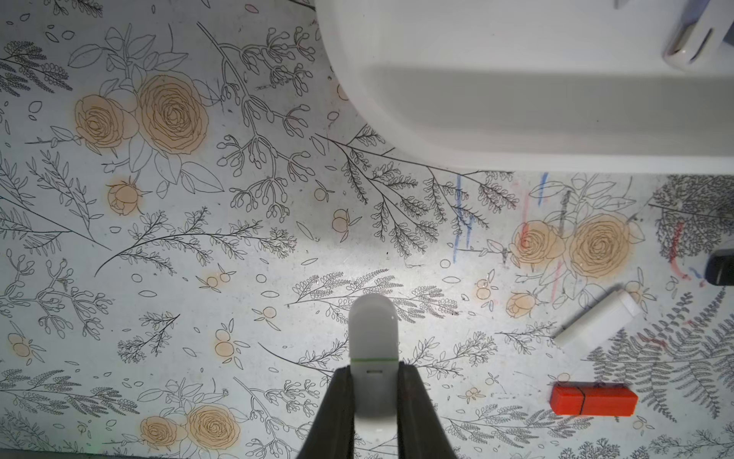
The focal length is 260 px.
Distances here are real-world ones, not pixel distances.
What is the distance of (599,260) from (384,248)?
133 mm

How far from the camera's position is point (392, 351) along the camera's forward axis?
85 millimetres

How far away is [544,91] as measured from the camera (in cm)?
13.2

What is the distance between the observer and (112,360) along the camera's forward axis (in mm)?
175

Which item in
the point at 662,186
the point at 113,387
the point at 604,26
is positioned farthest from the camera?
the point at 113,387

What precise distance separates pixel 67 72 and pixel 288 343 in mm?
185

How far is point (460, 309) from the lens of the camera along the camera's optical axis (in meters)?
0.166

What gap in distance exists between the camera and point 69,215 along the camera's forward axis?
152 millimetres

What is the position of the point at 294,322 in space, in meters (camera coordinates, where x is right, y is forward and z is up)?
(-0.049, 0.169, -0.057)

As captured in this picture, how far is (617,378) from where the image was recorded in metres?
0.179

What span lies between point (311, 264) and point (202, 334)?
88mm

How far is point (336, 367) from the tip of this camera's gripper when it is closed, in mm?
93

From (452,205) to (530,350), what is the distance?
0.111m

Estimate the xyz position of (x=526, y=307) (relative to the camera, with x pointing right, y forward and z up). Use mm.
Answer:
(101, 166, -47)

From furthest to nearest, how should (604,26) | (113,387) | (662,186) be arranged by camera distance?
1. (113,387)
2. (662,186)
3. (604,26)

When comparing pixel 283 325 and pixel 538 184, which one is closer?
pixel 538 184

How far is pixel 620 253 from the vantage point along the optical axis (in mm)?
157

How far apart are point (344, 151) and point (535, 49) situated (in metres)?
0.106

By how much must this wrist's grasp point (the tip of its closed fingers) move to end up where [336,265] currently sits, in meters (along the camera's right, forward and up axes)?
(-0.021, 0.064, 0.030)

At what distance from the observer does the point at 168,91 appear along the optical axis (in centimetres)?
13.7

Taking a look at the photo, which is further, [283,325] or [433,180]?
[283,325]

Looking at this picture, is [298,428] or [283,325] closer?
[283,325]

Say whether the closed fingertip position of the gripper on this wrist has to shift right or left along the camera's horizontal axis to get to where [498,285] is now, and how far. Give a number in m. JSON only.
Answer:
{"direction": "right", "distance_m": 0.081}

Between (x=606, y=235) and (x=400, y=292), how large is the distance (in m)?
0.127

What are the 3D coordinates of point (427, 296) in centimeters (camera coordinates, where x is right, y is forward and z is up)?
(3.7, 16.4, -4.0)

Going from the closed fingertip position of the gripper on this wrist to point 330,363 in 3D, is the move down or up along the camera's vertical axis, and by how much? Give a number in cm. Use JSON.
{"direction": "down", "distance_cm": 3.6}

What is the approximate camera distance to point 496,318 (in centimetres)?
16.8
